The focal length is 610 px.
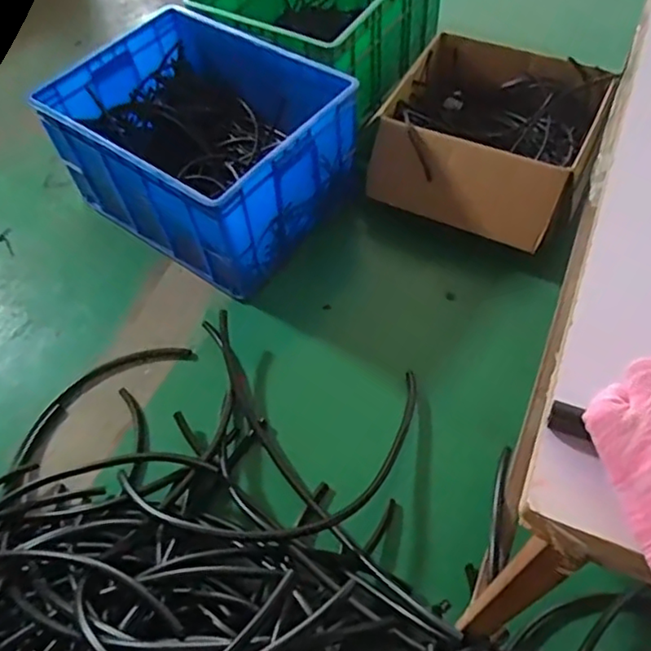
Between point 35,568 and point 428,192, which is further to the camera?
point 428,192

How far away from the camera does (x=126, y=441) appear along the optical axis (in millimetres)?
1032

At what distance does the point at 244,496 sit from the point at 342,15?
1336 mm

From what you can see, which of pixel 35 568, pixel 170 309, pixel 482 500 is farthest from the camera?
pixel 170 309

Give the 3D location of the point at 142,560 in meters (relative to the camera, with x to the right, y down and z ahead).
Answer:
(-0.259, 0.334, 0.874)

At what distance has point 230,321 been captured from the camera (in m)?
1.120

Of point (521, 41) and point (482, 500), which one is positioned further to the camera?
point (521, 41)

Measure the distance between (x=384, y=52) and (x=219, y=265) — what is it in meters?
0.638

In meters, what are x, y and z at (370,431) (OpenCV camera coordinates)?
(0.082, 0.193, 1.118)

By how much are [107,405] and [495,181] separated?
802mm

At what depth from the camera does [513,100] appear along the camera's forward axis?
131.7 centimetres

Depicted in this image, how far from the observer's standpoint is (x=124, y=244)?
1.290 m

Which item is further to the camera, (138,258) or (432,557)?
(138,258)

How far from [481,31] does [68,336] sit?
160.9 centimetres

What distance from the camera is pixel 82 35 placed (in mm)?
1832

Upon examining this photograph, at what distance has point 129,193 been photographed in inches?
46.58

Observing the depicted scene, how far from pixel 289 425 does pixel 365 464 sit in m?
0.150

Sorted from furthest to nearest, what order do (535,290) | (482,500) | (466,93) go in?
(466,93)
(535,290)
(482,500)

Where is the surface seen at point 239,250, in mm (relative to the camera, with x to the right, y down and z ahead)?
(-154, -134, 1096)

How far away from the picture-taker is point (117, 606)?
2.792 ft

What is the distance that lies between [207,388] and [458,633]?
1.882ft

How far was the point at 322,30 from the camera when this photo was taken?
1.672 metres

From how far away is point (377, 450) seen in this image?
1.100 meters
